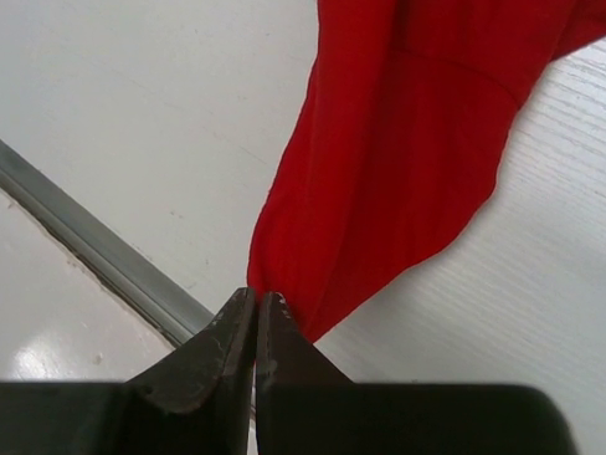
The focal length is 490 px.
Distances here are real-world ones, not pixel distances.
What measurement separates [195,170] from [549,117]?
0.186 meters

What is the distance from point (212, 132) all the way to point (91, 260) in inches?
5.12

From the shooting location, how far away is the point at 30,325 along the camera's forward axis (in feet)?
1.150

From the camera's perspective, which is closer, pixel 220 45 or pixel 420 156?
pixel 420 156

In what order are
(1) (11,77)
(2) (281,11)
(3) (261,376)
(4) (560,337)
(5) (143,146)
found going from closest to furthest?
(3) (261,376)
(4) (560,337)
(2) (281,11)
(5) (143,146)
(1) (11,77)

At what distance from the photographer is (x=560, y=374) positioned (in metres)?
0.210

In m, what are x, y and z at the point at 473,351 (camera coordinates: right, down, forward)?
(0.078, 0.057, 0.225)

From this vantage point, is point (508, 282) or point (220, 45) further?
point (220, 45)

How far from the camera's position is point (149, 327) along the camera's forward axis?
0.304m

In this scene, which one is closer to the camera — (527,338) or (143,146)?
(527,338)

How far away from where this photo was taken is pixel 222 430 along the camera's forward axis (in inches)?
3.05

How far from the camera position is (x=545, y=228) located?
212mm

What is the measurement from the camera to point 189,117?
0.291 metres

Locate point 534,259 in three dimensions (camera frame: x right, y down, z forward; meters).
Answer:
(0.100, 0.014, 0.214)

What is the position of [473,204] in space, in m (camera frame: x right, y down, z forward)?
(0.075, -0.010, 0.218)

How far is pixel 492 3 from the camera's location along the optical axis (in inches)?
8.49

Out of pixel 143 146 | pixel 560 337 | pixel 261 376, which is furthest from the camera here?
pixel 143 146

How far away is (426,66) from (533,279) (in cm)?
10.6

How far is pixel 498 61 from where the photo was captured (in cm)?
21.4

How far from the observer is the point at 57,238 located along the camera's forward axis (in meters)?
0.342

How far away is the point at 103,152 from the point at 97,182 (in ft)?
0.068

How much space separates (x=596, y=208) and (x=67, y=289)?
12.55 inches

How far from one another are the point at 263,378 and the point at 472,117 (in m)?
0.174
